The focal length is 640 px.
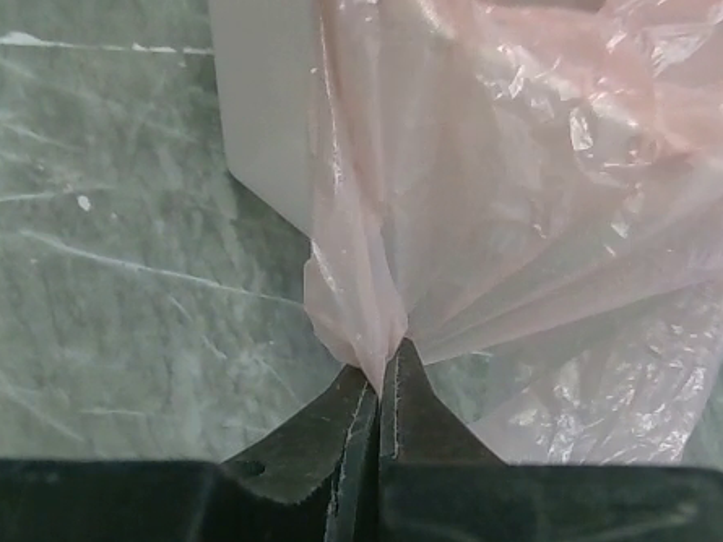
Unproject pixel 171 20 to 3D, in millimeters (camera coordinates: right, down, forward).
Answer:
(-107, -143, 371)

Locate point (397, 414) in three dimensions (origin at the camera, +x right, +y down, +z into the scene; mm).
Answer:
(6, 22, 98)

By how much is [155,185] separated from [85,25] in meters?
0.092

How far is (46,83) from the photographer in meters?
0.340

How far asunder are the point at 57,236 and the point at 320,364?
0.157 m

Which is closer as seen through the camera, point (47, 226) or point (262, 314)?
point (47, 226)

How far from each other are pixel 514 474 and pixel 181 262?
343 mm

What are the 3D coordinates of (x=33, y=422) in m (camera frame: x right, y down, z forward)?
(-0.158, 0.074, 0.319)

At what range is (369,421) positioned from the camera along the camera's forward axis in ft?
0.319

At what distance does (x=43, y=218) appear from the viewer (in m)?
0.332

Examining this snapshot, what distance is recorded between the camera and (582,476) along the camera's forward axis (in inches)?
1.26

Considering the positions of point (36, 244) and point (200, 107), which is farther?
point (200, 107)

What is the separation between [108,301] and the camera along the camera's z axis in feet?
1.114

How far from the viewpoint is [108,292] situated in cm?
34.0

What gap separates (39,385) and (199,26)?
215 millimetres

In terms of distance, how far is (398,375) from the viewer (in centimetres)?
11.9

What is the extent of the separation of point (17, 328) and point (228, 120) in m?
0.146

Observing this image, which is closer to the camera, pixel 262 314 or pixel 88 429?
pixel 88 429

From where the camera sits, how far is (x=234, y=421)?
360 mm

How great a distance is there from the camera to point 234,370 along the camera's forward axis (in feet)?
1.192
